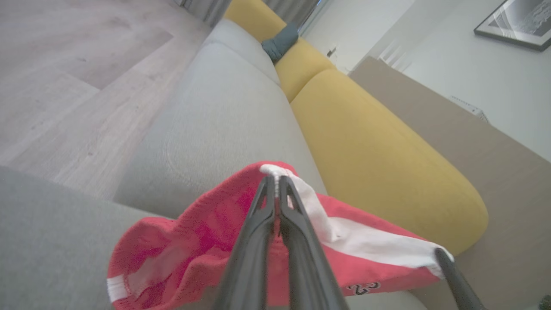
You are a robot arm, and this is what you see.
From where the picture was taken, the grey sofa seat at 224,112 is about five hundred ninety millimetres away.
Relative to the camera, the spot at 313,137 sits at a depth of one thousand thirty-six millimetres.
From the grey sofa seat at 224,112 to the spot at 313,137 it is five hundred fifty-six millimetres.
